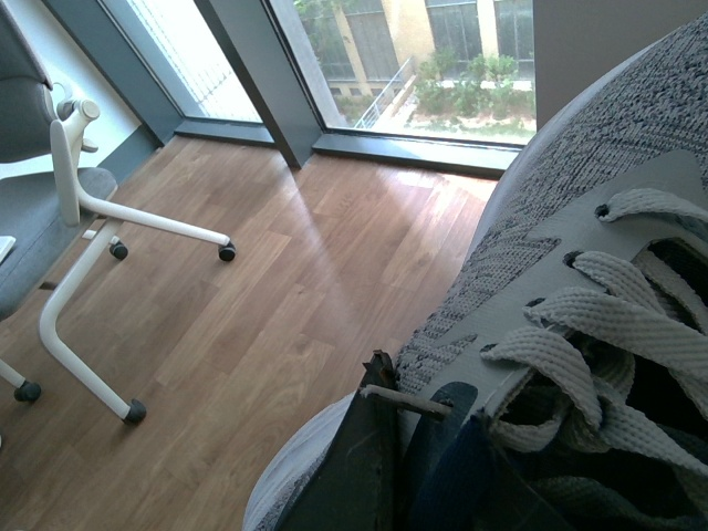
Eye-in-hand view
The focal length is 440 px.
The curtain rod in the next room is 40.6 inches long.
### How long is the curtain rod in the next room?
The curtain rod in the next room is 40.6 inches long.

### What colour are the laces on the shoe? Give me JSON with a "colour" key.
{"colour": "light grey"}

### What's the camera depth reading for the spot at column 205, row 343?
1.113m.

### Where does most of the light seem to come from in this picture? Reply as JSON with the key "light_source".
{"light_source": "daylight through the windows"}

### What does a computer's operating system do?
An operating system manages a computer's hardware and lets other programs run on it.

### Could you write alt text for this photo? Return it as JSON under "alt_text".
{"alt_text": "A grey lace-up shoe close to the camera, with a wheeled chair on a wood-look floor beside tall windows."}

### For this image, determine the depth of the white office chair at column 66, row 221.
0.868m.

